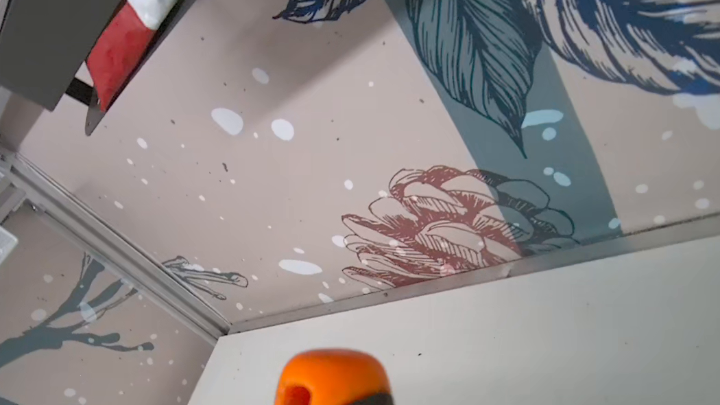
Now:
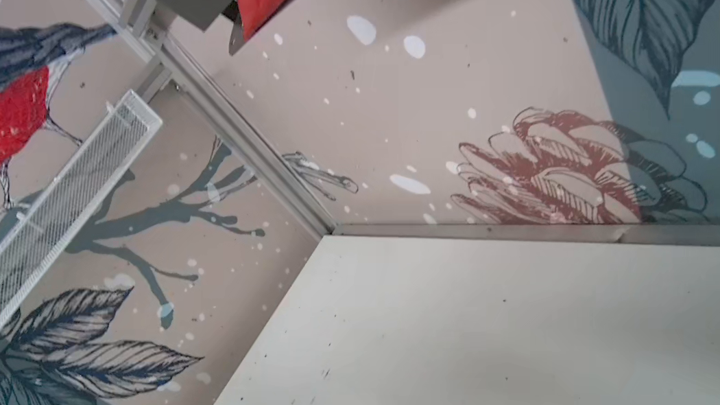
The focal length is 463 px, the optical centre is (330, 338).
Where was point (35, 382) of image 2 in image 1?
out of view
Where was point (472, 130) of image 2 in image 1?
[351, 201]
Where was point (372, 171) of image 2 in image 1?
[259, 262]
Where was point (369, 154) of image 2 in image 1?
[253, 243]
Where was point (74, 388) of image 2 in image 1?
out of view
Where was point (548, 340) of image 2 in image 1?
[474, 381]
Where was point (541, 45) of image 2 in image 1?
[401, 109]
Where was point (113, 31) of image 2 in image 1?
out of view
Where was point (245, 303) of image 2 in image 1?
out of view
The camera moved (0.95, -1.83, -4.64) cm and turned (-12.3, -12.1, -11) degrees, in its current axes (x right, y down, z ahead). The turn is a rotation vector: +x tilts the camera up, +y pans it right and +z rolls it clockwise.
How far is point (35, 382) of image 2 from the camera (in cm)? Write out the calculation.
Same point in image 1: out of view, so can't triangulate
Depth ≈ 70.0 cm
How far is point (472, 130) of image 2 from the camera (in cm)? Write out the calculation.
Same point in image 1: (351, 201)
Lens distortion: small, but non-square pixels can throw off triangulation
Depth ≈ 48.7 cm
